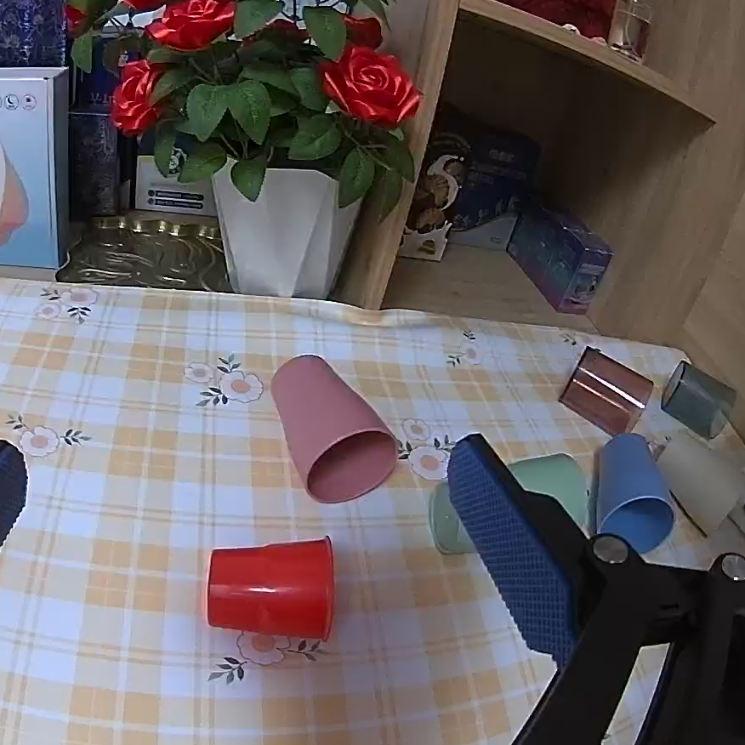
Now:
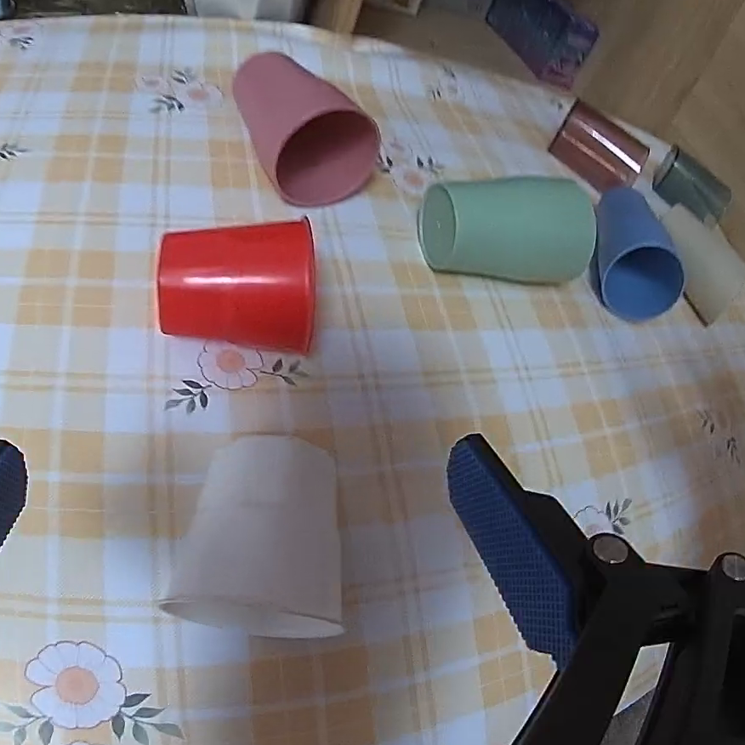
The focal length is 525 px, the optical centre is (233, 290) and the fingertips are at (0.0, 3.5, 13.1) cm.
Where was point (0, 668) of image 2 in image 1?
out of view
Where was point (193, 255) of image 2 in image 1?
[237, 572]
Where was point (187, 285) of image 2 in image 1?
[232, 595]
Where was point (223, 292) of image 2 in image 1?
[260, 601]
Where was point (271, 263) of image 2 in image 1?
[300, 579]
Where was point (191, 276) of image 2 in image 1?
[235, 589]
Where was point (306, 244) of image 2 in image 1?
[329, 562]
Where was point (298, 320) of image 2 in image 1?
[319, 620]
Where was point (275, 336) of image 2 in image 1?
[301, 629]
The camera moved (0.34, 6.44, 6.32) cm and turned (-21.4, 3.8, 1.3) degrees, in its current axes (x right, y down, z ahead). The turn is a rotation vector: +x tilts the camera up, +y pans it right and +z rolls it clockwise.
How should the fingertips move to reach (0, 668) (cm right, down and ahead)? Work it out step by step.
Match in image 1: out of view, so can't triangulate
Depth by eye ≈ 15.0 cm
Right of the camera ≈ -9.1 cm
Down from the camera ≈ 14.8 cm
Offset = (right, down, depth) - fingertips = (-9.1, 14.8, 15.0) - (0.0, 3.5, 13.1) = (-9.1, 11.3, 1.9) cm
Between the fingers? no
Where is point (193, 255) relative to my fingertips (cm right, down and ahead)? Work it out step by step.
Match in image 1: (237, 572)
Lens distortion: too large to triangulate
Depth by eye ≈ 22.3 cm
Right of the camera = (x - centre x) * depth / focal length = (193 - 233) * 22.3 / 525 = -1.7 cm
Down from the camera = (y - centre y) * depth / focal length = (255 - 290) * 22.3 / 525 = -1.5 cm
Offset = (right, down, depth) - fingertips = (-1.7, -1.5, 22.3) - (0.0, 3.5, 13.1) = (-1.7, -5.0, 9.2) cm
Between the fingers? no
